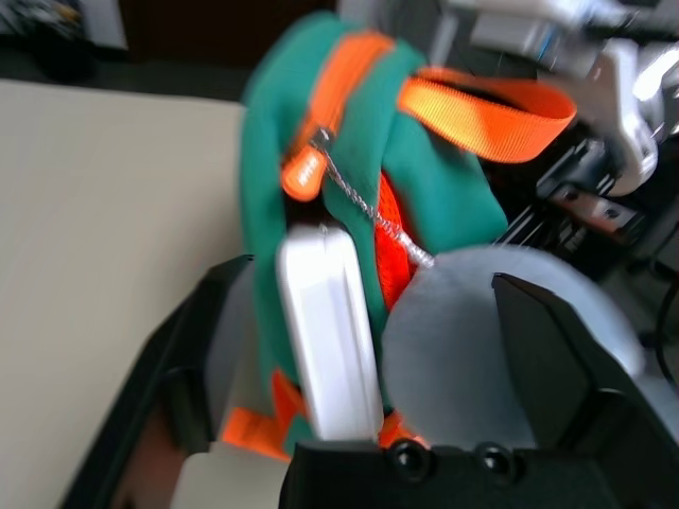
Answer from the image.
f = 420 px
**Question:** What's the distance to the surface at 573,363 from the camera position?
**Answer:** 8.8 cm.

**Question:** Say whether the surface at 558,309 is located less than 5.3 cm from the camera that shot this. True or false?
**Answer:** False.

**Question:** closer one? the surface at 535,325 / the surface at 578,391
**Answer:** The surface at 578,391.

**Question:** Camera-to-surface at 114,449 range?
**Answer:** 6.5 cm.

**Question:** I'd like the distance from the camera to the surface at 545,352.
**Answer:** 10.0 cm.

